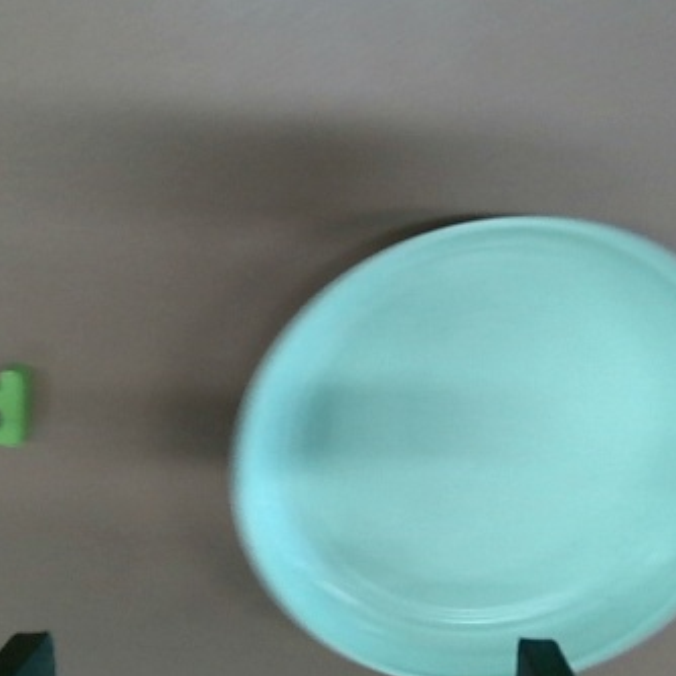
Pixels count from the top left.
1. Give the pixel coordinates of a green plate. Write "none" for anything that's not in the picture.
(502, 442)
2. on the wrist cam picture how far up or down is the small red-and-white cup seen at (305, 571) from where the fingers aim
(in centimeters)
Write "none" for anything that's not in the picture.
none
